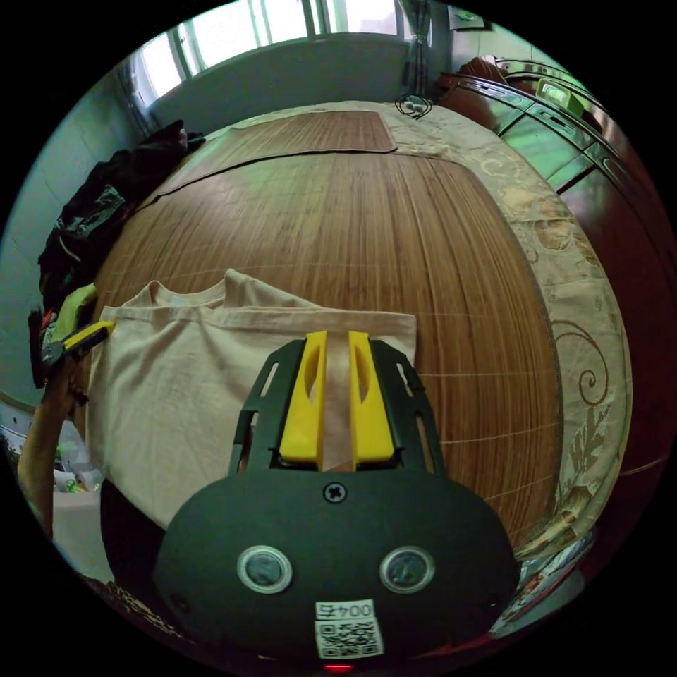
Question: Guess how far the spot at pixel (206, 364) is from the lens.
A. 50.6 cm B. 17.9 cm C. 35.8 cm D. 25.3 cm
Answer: B

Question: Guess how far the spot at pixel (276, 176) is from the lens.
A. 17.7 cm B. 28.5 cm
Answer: B

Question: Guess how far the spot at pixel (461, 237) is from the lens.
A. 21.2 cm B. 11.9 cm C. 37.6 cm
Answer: A

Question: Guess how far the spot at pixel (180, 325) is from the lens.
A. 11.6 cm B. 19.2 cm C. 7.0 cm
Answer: B

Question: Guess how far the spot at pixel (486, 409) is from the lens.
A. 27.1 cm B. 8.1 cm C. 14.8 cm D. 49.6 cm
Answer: C

